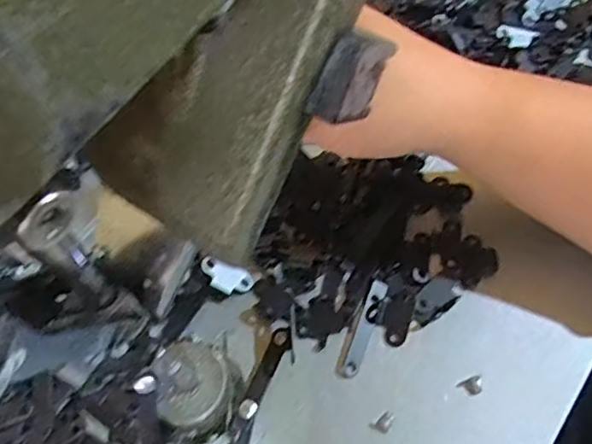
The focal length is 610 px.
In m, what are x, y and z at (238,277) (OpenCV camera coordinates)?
(-0.030, 0.029, 0.321)

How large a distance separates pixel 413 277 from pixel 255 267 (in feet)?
0.271

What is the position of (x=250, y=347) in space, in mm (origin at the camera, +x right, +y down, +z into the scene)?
(-23, 64, 308)

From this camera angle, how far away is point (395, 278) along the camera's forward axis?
31.6 cm

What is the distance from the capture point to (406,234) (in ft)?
1.083

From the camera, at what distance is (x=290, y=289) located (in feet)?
1.047

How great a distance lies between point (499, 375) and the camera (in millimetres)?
293

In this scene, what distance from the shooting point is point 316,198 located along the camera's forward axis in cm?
33.6

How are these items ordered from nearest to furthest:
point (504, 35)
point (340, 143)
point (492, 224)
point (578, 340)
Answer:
point (340, 143) → point (578, 340) → point (492, 224) → point (504, 35)

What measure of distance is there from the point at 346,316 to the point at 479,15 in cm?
22.2

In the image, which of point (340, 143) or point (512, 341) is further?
point (512, 341)

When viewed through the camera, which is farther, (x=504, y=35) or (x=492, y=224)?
(x=504, y=35)

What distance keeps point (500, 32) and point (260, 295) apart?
8.93 inches

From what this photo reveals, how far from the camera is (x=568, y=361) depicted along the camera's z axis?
0.295m

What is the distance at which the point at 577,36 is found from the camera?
0.387m

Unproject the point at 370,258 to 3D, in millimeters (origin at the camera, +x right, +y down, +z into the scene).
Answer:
(39, 19, 320)

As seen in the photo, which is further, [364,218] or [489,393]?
[364,218]

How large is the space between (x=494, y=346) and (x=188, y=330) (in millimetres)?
153

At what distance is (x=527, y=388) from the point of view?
0.290 metres

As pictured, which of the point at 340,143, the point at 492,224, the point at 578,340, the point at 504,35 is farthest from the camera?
the point at 504,35

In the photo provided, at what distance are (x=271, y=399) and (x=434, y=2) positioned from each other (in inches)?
10.65

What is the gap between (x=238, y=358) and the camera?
0.306 metres

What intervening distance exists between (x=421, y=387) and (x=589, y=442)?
9.01 inches
